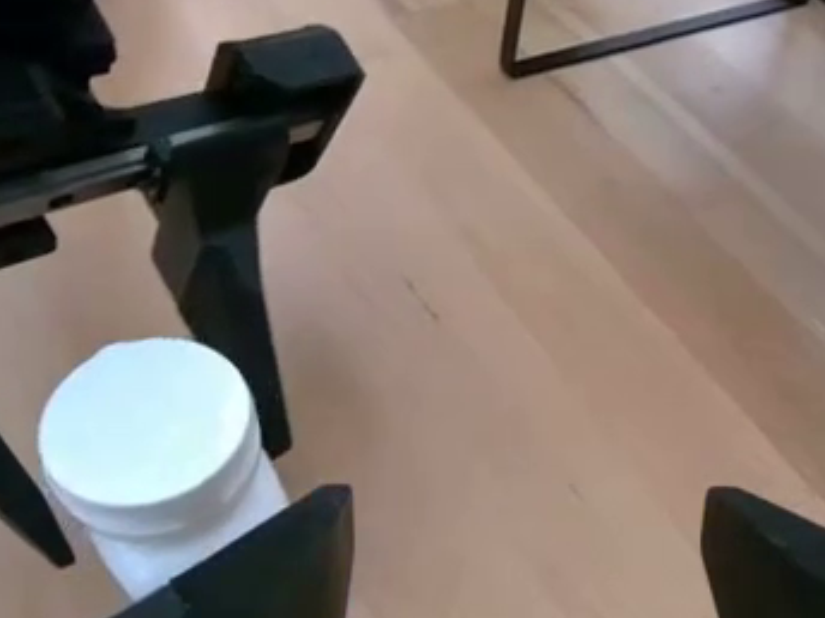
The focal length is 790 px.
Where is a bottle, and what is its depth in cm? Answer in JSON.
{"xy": [159, 468], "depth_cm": 14.2}
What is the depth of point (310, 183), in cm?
31.7
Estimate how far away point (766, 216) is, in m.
0.327
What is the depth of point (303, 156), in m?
0.247
